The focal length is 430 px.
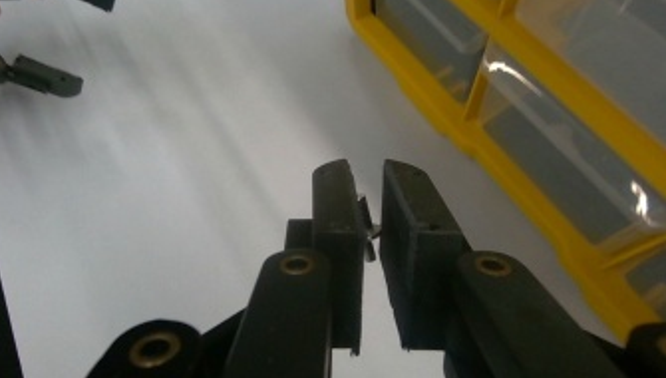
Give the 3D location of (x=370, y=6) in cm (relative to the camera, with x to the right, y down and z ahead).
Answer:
(2.9, -14.3, 33.5)

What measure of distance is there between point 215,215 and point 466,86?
0.195 metres

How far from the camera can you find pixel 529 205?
0.270 meters

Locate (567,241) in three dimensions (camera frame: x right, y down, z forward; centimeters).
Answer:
(13.8, 3.1, 25.7)

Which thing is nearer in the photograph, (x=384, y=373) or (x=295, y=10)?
(x=384, y=373)

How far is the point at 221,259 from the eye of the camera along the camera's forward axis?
301 millimetres

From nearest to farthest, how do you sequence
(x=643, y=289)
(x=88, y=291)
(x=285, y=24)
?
1. (x=643, y=289)
2. (x=88, y=291)
3. (x=285, y=24)

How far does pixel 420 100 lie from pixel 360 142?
0.174ft

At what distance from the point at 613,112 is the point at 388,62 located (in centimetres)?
17.7

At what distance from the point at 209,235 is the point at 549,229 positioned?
22.4 centimetres

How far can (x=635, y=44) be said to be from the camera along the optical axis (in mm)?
156

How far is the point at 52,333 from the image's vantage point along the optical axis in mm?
292

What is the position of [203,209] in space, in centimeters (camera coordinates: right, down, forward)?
(-9.5, 1.5, 31.7)

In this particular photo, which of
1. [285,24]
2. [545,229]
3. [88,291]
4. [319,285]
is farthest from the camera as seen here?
[285,24]

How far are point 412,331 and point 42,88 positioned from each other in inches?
11.96

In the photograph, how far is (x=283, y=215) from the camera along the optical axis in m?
0.309

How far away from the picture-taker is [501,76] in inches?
8.74

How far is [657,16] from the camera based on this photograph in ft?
0.468

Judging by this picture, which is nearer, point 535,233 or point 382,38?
point 535,233

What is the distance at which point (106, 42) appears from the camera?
38.8cm

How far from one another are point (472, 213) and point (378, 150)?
0.262ft

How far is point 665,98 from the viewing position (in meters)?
0.158

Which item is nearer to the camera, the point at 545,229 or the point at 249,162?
the point at 545,229
